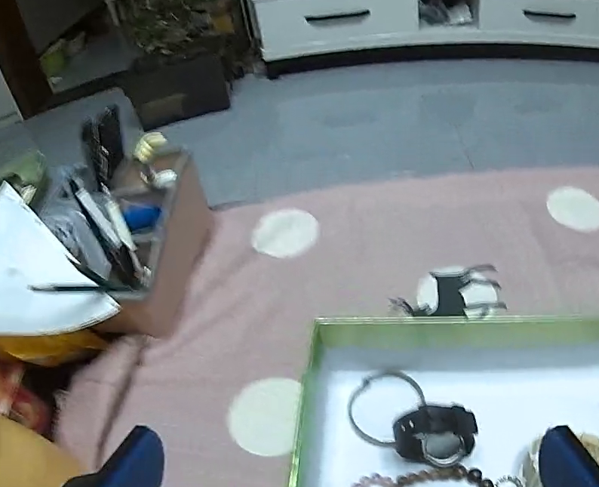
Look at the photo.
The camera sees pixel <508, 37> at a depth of 1.58 m.
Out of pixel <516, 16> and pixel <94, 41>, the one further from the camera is pixel <94, 41>.
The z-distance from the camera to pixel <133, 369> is 0.41 m.
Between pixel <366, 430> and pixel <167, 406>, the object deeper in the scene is pixel <167, 406>.
